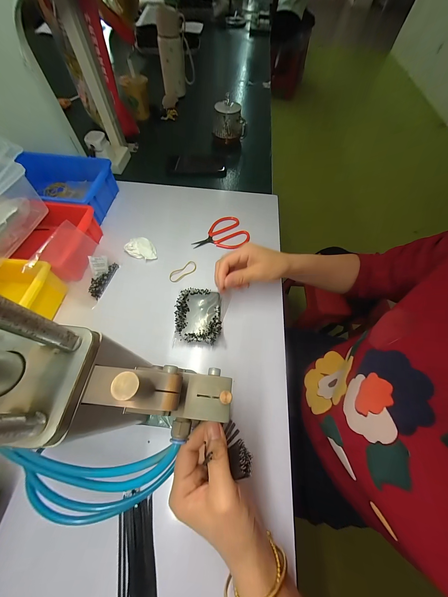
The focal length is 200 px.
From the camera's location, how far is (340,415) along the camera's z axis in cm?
27.0

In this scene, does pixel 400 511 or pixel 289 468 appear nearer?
pixel 400 511

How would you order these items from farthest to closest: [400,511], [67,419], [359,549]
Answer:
1. [359,549]
2. [400,511]
3. [67,419]

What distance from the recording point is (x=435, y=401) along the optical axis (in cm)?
18.4

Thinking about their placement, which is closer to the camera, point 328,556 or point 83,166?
point 83,166

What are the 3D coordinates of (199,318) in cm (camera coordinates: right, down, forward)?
(-3.8, 3.1, 32.1)

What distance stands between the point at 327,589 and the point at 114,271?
0.870 m

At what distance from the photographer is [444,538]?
0.490 feet

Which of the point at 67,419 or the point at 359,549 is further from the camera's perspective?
the point at 359,549

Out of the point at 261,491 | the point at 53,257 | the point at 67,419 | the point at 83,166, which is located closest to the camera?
the point at 67,419

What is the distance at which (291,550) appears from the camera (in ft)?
0.711

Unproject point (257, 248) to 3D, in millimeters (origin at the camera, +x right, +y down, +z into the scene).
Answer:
(50, -76, 306)

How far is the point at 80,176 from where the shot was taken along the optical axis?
0.457m

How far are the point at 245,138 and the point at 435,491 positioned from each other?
31.50 inches

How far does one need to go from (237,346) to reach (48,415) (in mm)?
239

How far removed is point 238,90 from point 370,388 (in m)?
1.096

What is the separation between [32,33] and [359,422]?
2069 millimetres

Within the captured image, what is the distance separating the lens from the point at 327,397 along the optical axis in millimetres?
340

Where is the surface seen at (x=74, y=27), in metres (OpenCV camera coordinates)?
(-0.289, -0.525, 0.395)

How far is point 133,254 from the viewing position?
387 millimetres

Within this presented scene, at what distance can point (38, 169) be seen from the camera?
0.447 meters

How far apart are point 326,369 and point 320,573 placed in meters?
0.566

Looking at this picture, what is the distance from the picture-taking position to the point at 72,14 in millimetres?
387
